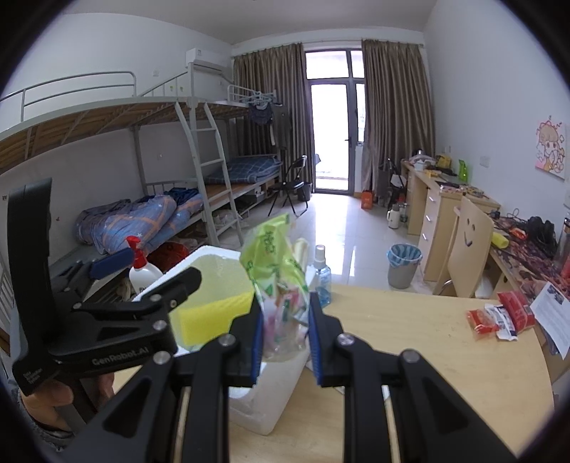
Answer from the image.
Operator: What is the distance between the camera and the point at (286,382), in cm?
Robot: 20.2 cm.
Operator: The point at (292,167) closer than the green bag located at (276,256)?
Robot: No.
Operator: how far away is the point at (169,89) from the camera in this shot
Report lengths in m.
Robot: 1.988 m.
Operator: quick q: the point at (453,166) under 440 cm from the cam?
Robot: Yes.
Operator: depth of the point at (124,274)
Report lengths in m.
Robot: 1.327 m.
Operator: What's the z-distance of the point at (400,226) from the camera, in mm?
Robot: 2336 mm.
